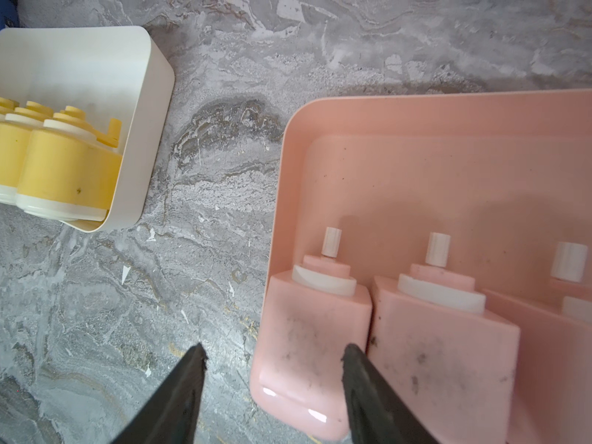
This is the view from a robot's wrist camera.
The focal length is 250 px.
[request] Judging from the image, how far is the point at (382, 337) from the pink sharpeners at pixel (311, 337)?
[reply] About 1.3 in
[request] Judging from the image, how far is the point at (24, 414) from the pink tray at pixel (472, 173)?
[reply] About 19.9 in
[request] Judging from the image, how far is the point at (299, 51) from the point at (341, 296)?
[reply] About 8.0 in
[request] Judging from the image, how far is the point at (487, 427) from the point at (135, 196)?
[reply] About 11.1 in
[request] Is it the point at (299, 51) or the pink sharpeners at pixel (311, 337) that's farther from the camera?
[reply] The point at (299, 51)
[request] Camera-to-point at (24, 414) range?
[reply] About 10.4 in
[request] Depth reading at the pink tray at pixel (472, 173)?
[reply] About 7.2 in
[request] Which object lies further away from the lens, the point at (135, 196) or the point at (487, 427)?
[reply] The point at (135, 196)
